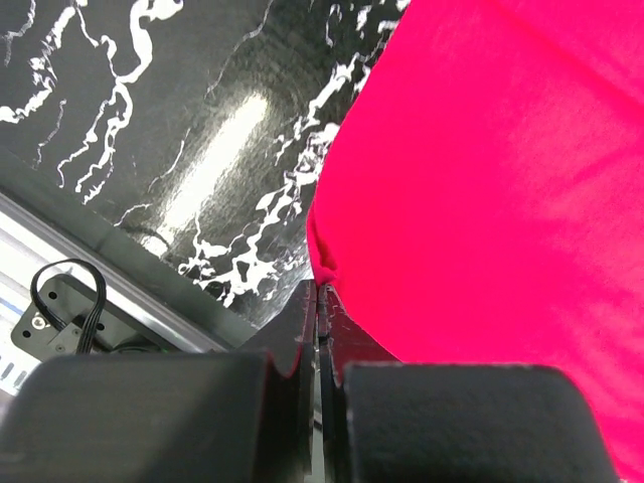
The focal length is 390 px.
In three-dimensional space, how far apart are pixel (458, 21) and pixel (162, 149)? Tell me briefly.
Around 20.6 centimeters.

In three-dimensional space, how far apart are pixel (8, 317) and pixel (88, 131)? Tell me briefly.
Around 15.7 centimeters.

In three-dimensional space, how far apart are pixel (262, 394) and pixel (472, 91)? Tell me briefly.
Around 24.9 centimeters.

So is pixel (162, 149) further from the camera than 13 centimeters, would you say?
Yep

